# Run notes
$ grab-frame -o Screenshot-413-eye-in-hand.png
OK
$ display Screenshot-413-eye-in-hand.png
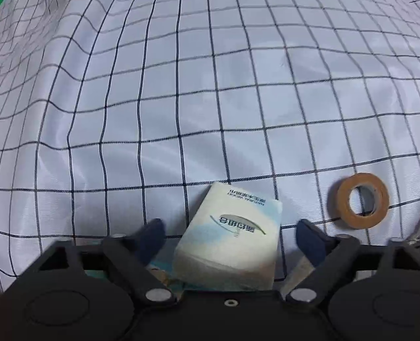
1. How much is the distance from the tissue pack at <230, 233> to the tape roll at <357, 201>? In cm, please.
11.1
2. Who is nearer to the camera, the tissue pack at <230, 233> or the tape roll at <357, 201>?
tissue pack
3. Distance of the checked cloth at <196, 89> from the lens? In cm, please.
20.7
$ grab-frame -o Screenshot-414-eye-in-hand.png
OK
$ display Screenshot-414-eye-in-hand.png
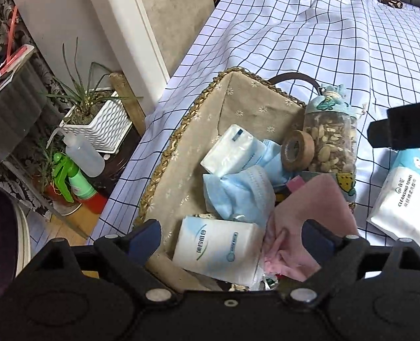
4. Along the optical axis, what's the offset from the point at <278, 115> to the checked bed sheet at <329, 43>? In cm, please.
13.9
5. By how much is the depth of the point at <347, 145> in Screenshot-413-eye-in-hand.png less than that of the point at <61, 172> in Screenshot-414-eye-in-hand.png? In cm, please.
46.5
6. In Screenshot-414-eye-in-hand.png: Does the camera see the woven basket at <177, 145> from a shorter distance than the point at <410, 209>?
yes
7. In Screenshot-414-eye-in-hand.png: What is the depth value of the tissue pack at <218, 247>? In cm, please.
18.9
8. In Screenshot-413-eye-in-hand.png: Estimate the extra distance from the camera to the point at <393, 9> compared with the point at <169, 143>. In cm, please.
3.4
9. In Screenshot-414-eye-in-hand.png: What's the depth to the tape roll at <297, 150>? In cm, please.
24.0
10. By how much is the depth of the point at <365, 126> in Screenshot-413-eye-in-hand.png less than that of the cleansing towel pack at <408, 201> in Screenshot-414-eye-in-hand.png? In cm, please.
5.6
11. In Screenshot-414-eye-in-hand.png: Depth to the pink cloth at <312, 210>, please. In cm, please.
20.0
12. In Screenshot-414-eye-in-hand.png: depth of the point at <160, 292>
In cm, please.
6.2
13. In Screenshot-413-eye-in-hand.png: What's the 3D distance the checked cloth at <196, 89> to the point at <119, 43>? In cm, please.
12.2
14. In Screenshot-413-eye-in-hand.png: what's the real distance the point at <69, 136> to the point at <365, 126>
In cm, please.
26.5
